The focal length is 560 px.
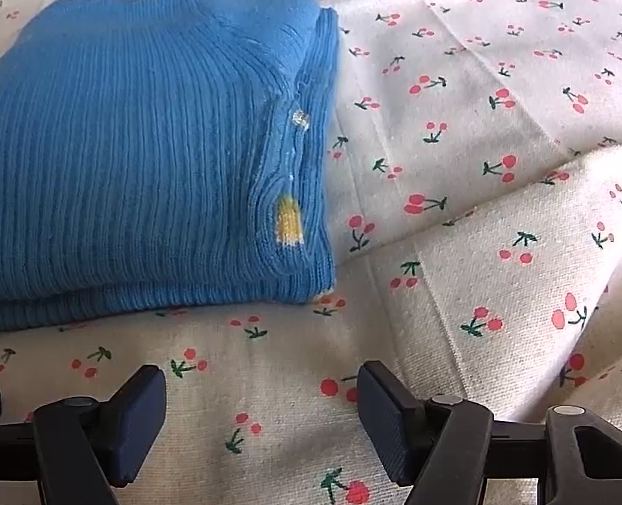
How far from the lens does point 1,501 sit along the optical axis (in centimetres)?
12.8

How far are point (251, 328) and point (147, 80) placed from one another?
125 mm

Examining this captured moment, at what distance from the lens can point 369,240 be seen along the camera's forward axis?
0.217 m

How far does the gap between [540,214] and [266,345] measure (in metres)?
0.105

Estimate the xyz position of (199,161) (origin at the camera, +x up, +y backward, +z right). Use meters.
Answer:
(0.034, -0.206, -0.042)

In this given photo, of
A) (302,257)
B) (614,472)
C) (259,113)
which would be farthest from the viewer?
(259,113)

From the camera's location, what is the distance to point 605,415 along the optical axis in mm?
138

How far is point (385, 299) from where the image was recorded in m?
0.187

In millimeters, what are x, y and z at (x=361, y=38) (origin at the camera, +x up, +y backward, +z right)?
(125, -311, 31)

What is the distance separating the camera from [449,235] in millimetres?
194

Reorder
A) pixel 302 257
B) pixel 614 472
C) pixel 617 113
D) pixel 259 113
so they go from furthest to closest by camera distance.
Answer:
pixel 617 113
pixel 259 113
pixel 302 257
pixel 614 472

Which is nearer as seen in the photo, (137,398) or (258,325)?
(137,398)

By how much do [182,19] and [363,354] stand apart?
7.95 inches

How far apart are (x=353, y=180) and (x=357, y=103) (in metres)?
0.054

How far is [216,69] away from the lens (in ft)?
0.780

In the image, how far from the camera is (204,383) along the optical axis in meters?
0.173

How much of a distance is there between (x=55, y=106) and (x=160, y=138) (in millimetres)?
56

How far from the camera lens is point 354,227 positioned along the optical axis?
0.224m

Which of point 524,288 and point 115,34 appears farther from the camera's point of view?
point 115,34

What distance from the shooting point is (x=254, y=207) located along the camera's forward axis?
0.605ft

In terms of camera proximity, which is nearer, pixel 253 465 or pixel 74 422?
pixel 74 422

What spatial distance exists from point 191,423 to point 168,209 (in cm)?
7.6

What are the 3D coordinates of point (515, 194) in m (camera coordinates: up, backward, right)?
(0.021, -0.195, 0.075)
